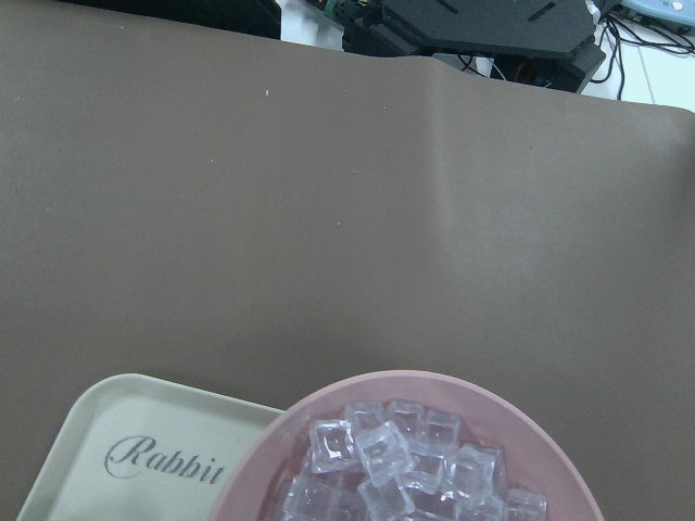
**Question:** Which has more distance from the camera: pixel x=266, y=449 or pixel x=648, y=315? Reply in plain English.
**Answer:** Pixel x=648, y=315 is farther.

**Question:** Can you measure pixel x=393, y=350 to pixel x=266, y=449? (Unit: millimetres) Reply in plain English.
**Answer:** Looks like 154 mm.

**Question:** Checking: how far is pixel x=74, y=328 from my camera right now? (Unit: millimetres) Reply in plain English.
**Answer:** Close to 358 mm.

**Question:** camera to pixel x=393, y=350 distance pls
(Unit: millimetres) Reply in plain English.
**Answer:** Looks like 384 mm.

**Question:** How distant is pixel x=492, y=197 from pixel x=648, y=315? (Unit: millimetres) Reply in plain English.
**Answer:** Just about 166 mm.

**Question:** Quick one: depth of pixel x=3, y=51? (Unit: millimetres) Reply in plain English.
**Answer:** I'd say 462 mm.

